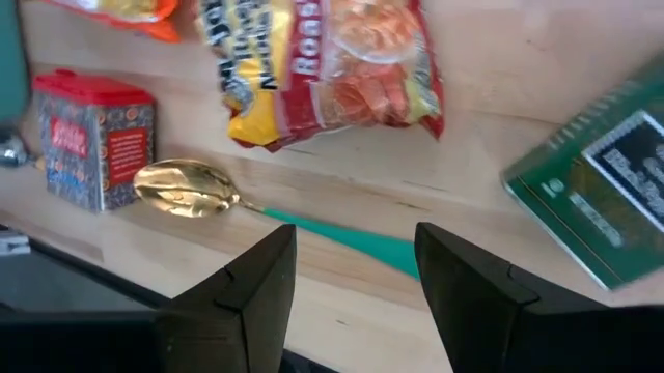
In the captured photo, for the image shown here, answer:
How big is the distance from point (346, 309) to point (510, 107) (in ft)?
0.50

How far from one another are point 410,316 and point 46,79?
274mm

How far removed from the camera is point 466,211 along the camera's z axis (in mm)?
172

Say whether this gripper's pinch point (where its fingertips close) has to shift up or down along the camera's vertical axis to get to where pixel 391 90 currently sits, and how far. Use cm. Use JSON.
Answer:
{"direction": "up", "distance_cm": 5.7}

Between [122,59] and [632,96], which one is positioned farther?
[122,59]

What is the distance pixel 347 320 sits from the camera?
0.22m

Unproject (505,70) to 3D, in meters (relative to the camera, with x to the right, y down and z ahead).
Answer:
(0.078, -0.050, 0.149)

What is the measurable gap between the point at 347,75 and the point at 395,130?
0.05 metres

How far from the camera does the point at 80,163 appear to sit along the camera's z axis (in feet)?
0.72

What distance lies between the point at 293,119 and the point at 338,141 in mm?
44

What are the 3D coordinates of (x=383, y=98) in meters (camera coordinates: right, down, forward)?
(0.022, -0.035, 0.141)

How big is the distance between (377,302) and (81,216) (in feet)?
0.95

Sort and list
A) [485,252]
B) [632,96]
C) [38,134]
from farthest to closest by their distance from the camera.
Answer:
1. [38,134]
2. [632,96]
3. [485,252]

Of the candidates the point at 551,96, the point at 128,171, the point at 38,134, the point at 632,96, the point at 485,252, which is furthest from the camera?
the point at 38,134

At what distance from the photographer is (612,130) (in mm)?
113

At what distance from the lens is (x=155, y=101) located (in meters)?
0.24

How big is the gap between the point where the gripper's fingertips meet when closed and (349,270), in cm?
10.7

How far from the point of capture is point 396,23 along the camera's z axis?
137 mm

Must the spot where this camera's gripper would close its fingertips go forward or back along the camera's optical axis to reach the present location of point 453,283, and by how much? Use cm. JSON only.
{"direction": "back", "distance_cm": 2.3}

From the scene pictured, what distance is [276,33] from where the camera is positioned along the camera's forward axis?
0.461ft

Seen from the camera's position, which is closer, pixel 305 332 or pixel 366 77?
pixel 366 77

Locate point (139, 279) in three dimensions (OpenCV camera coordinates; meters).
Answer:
(-0.174, 0.087, 0.305)

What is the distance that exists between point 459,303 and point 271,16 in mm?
129

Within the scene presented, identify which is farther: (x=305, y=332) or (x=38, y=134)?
(x=38, y=134)

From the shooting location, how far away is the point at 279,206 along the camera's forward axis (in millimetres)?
219

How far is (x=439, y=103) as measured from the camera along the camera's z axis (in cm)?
14.2

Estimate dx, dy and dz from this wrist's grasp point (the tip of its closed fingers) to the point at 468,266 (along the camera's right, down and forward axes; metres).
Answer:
(0.021, 0.001, -0.032)
